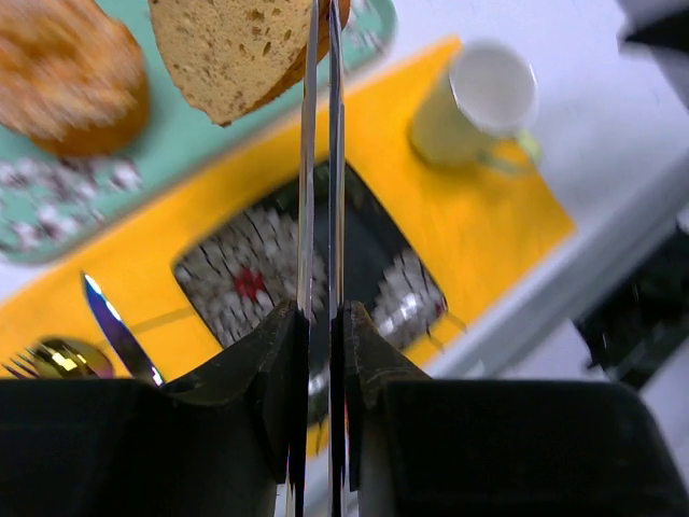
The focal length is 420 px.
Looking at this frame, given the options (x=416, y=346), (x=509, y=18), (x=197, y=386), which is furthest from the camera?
(x=509, y=18)

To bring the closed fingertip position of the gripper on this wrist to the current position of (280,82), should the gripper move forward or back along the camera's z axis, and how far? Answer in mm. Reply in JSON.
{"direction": "forward", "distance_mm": 76}

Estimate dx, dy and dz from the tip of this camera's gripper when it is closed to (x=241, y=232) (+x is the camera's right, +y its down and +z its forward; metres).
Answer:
(-0.079, -0.044, 0.228)

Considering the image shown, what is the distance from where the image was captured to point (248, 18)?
8.37 inches

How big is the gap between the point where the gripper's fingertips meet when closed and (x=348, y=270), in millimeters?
255

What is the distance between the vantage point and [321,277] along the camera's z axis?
0.390 meters

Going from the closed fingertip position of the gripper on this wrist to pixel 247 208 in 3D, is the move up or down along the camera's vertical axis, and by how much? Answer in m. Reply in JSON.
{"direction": "up", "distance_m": 0.065}

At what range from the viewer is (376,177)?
427 mm

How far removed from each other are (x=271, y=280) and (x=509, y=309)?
25.4 centimetres

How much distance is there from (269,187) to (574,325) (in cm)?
36.3

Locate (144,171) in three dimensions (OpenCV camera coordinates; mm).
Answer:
(-172, -82, 378)

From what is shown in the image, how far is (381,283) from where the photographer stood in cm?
40.5

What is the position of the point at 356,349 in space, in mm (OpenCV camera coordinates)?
(5, 20, 96)

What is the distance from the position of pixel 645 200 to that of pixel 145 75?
0.566 m

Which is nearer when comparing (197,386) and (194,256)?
(197,386)

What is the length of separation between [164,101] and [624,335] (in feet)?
1.809

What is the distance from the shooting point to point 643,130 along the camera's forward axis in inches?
20.69

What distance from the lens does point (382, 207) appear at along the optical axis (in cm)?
41.0

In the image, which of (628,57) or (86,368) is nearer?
(86,368)

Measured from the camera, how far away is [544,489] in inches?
1.13

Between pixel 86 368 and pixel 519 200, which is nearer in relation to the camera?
pixel 86 368

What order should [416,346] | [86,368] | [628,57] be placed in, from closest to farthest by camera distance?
[86,368] → [416,346] → [628,57]

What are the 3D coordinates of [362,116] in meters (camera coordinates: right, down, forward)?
(0.026, -0.148, 0.428)

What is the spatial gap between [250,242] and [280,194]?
0.052 meters

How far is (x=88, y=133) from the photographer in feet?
1.083

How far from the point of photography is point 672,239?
514 millimetres

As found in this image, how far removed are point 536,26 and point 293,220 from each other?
389mm
